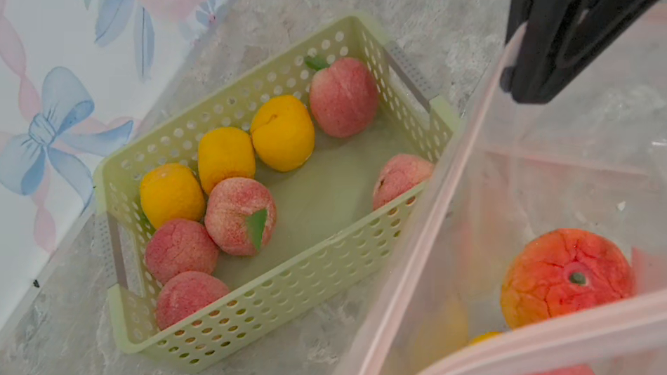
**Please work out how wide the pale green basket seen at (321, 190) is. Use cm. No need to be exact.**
Edge to edge, the pale green basket seen at (321, 190) spans 29 centimetres.

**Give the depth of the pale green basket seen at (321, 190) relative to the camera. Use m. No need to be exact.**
Along the camera's viewing axis, the pale green basket seen at (321, 190) is 0.46 metres out.

